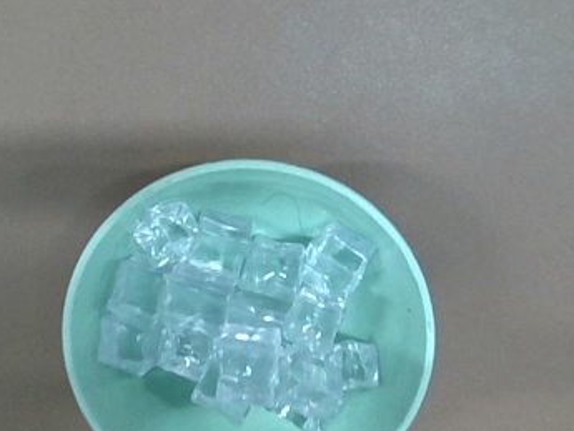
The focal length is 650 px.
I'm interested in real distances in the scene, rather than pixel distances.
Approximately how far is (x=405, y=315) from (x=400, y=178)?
0.060m

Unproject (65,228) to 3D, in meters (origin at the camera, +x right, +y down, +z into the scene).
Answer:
(-0.095, 0.006, 0.276)

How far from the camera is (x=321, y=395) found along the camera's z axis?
0.263 meters

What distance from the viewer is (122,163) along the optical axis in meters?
0.271

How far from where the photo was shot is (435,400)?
29.0 cm

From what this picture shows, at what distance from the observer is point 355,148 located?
0.270 m

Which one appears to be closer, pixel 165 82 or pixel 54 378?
pixel 165 82

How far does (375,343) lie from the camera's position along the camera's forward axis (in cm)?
25.8

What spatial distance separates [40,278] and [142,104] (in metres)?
0.089

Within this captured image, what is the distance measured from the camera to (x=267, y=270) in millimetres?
259

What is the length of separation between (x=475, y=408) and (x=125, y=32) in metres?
0.223

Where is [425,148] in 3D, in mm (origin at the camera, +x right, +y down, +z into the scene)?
(58, -27, 270)

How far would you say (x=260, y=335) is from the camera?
25.9cm

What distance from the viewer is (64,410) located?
291 millimetres

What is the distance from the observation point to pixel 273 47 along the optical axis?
26.3cm

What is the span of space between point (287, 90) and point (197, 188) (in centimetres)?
6.1

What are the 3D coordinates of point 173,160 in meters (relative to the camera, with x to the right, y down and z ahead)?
(-0.047, -0.023, 0.271)

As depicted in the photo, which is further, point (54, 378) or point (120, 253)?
point (54, 378)

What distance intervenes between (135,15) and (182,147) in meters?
0.054

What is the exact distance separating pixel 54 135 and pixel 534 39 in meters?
0.200
